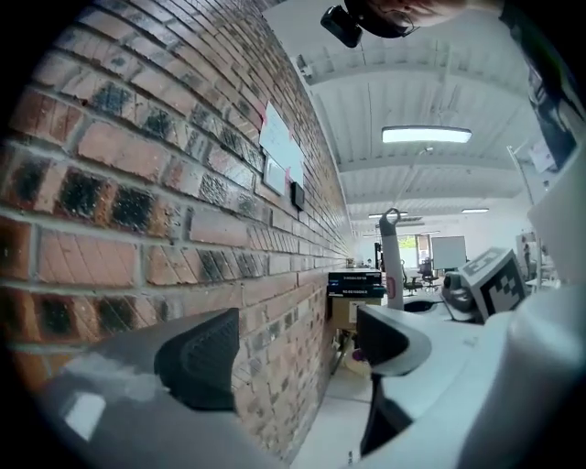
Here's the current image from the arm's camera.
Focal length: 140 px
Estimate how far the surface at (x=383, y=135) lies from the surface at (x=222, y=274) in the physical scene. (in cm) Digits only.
182.4
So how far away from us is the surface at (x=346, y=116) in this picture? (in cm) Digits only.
131.2
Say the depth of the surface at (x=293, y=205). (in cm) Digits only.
46.6
